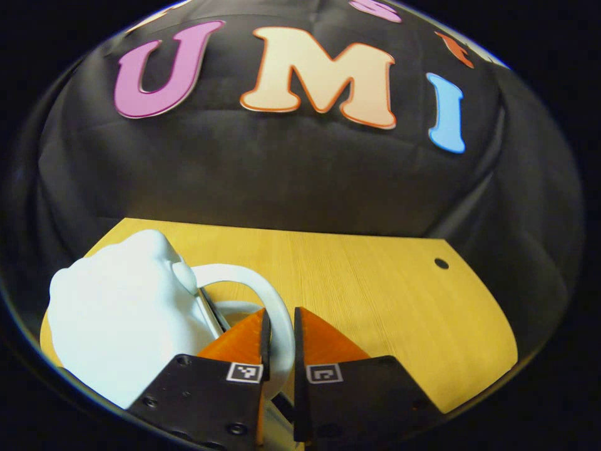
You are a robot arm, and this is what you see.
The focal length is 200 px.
What is the depth value of the worktop at pixel (362, 282), in metres?
Answer:
around 0.397 metres
From the camera, how far is pixel (298, 337), in metres?
Answer:
around 0.094 metres
Work out whether pixel (331, 338) or pixel (235, 148) is the more distant one.
Answer:
pixel (235, 148)
Depth reading at the suitcase at pixel (128, 316), in metres?
Answer:
around 0.087 metres
Which has the larger depth value, pixel (432, 269) or pixel (324, 353)?
Answer:
pixel (432, 269)
